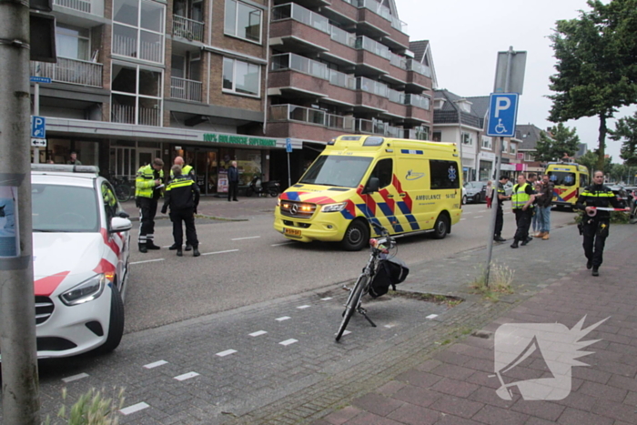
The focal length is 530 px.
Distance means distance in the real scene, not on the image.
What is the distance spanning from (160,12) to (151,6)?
457 millimetres

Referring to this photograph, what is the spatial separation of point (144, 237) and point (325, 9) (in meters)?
28.1

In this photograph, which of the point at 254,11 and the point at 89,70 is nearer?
the point at 89,70

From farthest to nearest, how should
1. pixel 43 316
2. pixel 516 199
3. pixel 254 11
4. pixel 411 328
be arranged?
pixel 254 11
pixel 516 199
pixel 411 328
pixel 43 316

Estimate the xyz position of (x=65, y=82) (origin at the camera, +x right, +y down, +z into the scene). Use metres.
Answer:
(-10.02, -5.14, 21.05)

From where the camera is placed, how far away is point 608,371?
426 cm

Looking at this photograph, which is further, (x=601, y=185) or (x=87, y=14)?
(x=87, y=14)

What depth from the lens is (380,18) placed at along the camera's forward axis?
39.3m

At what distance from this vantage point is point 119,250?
5875mm

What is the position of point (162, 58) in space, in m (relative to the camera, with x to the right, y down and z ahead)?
(-7.14, -7.04, 24.36)

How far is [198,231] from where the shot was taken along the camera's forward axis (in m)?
13.8

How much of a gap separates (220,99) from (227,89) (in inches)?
31.9

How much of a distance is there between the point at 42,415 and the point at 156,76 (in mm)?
23014

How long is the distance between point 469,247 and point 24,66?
1123 cm

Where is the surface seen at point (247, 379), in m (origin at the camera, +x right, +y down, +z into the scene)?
(-0.56, 1.31, 4.18)

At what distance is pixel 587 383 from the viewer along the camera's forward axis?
13.2 ft

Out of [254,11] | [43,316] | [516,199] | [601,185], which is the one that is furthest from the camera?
[254,11]

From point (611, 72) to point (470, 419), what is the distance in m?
23.0

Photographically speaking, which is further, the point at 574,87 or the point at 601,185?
the point at 574,87

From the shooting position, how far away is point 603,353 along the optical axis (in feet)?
15.4

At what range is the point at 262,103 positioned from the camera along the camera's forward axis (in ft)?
97.9

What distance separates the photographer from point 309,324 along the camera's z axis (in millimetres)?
5711

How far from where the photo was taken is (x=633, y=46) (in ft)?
70.0
